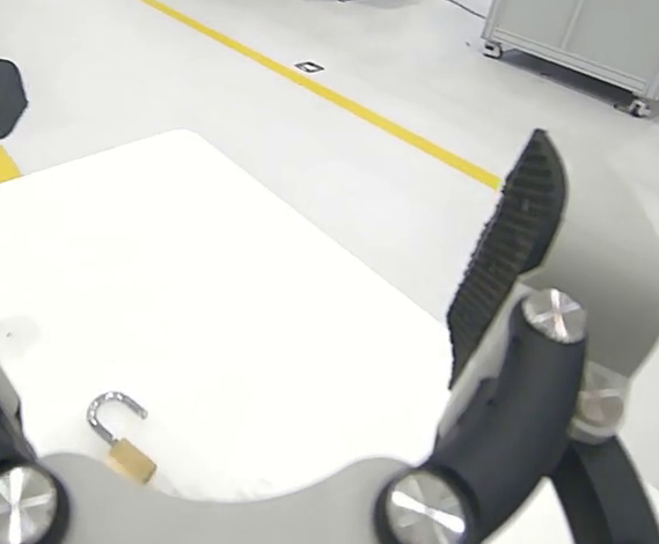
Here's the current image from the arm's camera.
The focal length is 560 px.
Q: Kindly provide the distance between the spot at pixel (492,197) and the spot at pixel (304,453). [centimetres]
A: 178.9 cm
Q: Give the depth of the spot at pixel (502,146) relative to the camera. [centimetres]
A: 238.6 cm
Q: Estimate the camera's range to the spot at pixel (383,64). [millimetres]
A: 2875 mm
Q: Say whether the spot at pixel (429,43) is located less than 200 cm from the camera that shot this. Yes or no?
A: no
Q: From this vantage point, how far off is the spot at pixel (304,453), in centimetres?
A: 46.7 cm
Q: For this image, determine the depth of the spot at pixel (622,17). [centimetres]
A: 270.1 cm
